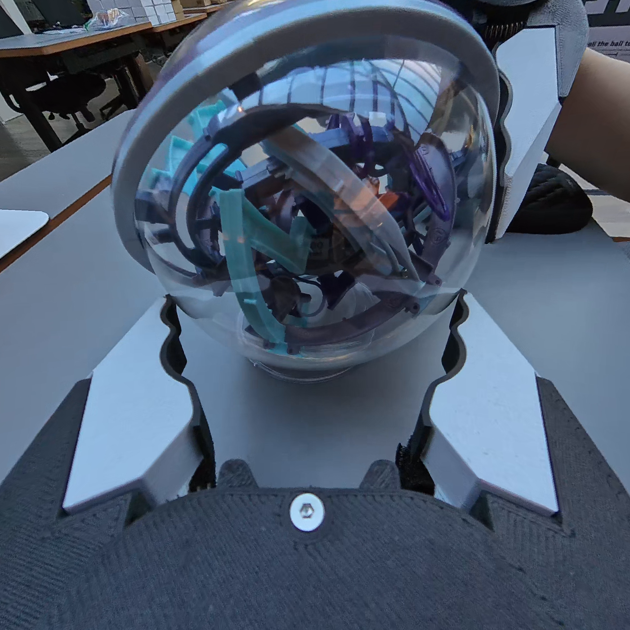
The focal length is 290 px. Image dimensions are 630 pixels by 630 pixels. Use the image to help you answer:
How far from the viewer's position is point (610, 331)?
0.675 ft

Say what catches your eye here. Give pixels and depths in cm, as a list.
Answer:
- grey table (64, 338): 22.8 cm
- maze ball (307, 188): 8.3 cm
- forearm (614, 144): 24.1 cm

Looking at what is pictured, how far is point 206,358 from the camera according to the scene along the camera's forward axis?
0.211 m

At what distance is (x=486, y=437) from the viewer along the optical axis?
6.6cm

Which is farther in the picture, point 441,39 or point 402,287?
point 402,287

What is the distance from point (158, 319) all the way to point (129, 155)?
0.053 metres

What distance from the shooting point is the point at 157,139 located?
3.05 inches

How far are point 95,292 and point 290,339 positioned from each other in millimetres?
240

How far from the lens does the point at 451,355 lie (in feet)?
0.326

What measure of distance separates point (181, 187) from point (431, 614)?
0.350 ft

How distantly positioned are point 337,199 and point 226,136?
0.034 metres

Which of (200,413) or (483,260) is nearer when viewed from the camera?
(200,413)

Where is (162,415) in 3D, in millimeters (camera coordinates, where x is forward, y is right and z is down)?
(72, -38, 25)

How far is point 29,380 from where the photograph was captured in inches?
8.11

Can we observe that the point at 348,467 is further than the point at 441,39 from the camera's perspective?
Yes

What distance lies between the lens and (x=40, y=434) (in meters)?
0.068

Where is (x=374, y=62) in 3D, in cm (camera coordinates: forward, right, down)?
(7.4, 1.5, -6.5)

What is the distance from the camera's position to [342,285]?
102 mm
